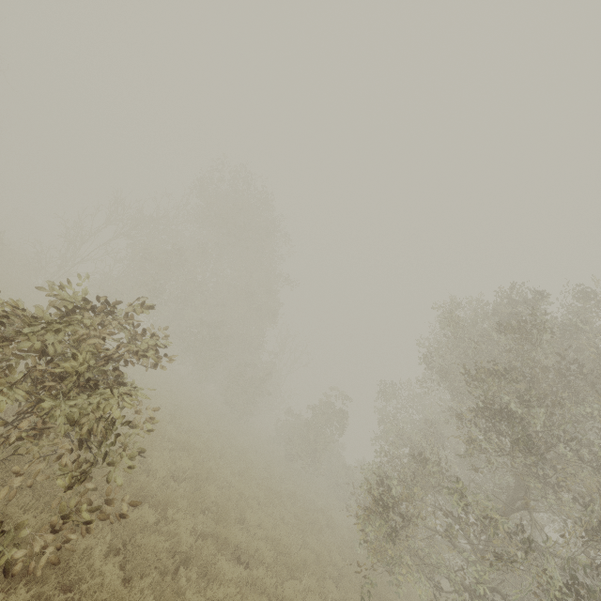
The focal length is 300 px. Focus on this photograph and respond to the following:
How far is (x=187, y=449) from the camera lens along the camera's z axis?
1128 cm

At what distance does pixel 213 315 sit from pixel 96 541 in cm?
2511

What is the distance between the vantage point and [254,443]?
1958 centimetres

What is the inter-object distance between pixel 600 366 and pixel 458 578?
691 cm

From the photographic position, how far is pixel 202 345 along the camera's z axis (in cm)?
2339

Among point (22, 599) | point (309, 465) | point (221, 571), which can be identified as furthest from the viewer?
point (309, 465)

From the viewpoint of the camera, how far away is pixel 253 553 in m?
7.63

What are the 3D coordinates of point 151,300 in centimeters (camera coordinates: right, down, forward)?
(-1103, 3, 2227)

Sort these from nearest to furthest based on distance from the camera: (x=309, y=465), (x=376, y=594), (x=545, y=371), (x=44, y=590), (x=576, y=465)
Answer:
(x=44, y=590) < (x=576, y=465) < (x=545, y=371) < (x=376, y=594) < (x=309, y=465)

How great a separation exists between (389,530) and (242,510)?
4.47 meters

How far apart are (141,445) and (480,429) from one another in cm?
925

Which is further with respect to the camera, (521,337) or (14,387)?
(521,337)

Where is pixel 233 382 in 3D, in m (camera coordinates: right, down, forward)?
(-5.20, 6.36, 23.27)

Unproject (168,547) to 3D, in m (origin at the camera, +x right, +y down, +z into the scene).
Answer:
(-2.68, 5.02, 6.10)

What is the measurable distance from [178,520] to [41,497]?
2593 millimetres

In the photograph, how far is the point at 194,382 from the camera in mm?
28406

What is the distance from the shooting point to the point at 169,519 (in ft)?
21.2

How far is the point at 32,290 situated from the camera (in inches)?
843

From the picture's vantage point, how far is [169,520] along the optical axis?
6449mm

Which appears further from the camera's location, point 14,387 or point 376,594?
point 376,594

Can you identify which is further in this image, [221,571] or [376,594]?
[376,594]

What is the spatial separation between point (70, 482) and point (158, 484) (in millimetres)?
4456

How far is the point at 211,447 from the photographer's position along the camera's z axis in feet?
44.9
